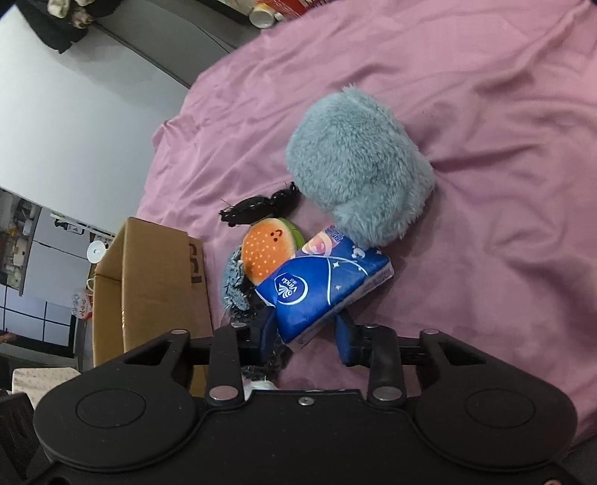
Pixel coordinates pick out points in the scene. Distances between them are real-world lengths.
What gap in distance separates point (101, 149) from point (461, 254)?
1.484m

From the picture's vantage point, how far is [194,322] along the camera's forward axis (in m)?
0.244

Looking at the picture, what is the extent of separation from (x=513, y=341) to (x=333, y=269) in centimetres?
10.4

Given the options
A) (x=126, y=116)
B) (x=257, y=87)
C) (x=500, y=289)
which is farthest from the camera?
(x=126, y=116)

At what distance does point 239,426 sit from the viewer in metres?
0.046

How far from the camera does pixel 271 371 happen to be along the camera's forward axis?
7.52 inches

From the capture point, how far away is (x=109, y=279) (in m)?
0.321

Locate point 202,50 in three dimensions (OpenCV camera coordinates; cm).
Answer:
(-49.1, -92.5, 101.9)

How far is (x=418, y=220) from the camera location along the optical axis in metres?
0.155

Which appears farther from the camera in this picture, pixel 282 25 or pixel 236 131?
pixel 282 25

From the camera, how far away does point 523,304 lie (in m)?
0.110

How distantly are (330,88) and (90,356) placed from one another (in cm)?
297.6

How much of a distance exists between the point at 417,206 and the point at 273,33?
40.4 cm

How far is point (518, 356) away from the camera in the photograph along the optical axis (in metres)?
0.103

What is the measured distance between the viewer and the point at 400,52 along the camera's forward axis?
0.202 meters

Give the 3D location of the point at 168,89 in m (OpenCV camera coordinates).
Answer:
(-0.764, -0.864, 1.236)

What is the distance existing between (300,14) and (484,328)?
1.680 feet

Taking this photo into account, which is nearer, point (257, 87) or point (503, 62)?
point (503, 62)

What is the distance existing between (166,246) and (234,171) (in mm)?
109

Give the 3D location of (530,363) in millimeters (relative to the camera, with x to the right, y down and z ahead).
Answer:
(115, 61, 98)

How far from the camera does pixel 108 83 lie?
3.144 feet

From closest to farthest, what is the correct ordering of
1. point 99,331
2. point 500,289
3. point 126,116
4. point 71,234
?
point 500,289
point 99,331
point 126,116
point 71,234

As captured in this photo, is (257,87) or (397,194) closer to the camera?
(397,194)
